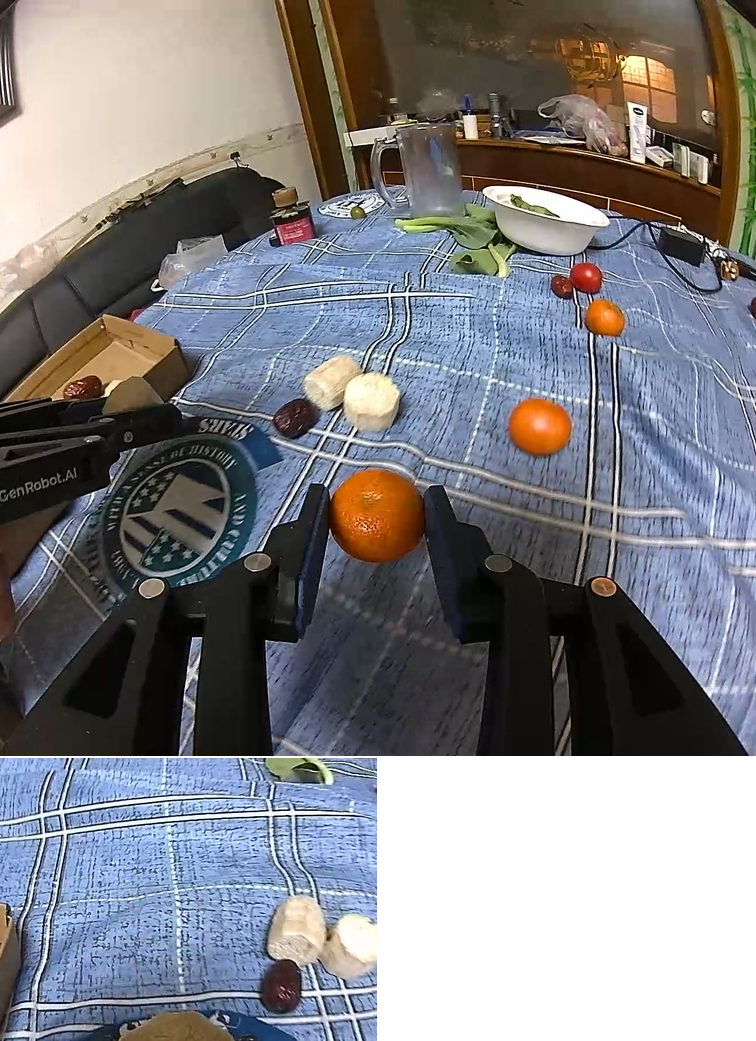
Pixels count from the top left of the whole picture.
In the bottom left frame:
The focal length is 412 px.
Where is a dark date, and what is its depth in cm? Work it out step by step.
Position in the image: (281, 985)
Edges: (280, 960), (280, 1013)
Size in the image = 1013 - 960 = 53 px
Real size: about 2.6 cm
Distance = focal length * real size / size in the image = 412 * 2.6 / 53 = 20.2 cm
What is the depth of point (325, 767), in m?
0.34
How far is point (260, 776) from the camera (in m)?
0.34
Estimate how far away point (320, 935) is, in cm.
19.8
